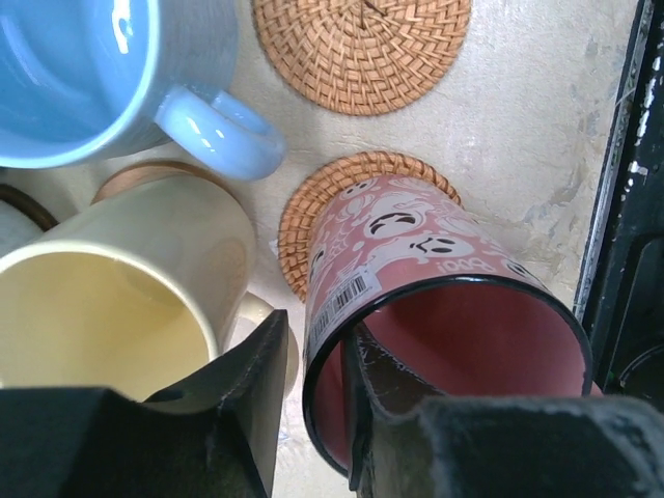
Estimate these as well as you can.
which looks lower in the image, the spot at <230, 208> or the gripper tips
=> The gripper tips are lower in the image.
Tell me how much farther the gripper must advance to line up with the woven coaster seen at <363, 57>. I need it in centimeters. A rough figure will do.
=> It's 11 centimeters.
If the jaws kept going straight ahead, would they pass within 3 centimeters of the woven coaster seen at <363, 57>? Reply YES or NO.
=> NO.
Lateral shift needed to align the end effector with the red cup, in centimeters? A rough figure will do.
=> Something like 3 centimeters to the right.
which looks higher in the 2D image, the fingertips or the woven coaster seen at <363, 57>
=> The woven coaster seen at <363, 57> is higher in the 2D image.
